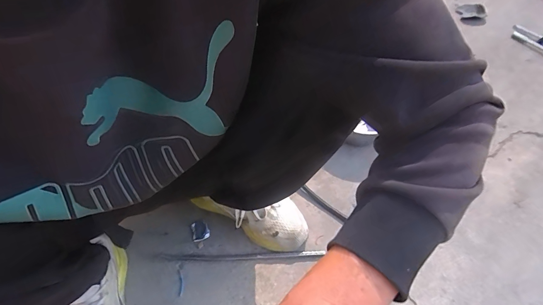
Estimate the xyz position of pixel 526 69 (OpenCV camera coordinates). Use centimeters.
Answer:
(73.8, -24.0, 92.4)

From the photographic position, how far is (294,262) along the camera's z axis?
0.597 meters

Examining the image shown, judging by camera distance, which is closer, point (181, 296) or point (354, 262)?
point (354, 262)

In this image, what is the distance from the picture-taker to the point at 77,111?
198 mm

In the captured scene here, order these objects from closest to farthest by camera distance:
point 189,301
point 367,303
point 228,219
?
point 367,303 → point 189,301 → point 228,219

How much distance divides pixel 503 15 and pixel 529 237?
0.675m

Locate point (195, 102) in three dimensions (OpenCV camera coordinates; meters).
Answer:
(-0.057, -0.037, 0.238)

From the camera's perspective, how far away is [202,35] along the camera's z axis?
8.21 inches

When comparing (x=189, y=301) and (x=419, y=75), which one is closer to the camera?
(x=419, y=75)

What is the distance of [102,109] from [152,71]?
42 millimetres

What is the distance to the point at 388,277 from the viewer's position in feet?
0.716

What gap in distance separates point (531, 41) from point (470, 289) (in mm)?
738

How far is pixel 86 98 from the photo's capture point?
198 mm

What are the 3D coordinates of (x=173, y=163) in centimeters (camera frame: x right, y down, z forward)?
(-8.4, 0.9, 27.4)

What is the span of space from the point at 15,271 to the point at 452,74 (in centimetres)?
43.2

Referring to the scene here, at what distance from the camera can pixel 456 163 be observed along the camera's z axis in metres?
0.241

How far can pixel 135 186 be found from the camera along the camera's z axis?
0.936 ft

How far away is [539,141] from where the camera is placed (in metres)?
0.771

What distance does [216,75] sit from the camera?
22.7 centimetres

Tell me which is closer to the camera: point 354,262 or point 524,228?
point 354,262

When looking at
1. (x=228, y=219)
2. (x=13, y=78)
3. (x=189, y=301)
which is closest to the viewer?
(x=13, y=78)

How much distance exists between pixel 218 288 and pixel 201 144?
388 millimetres

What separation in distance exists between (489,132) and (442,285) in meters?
0.441
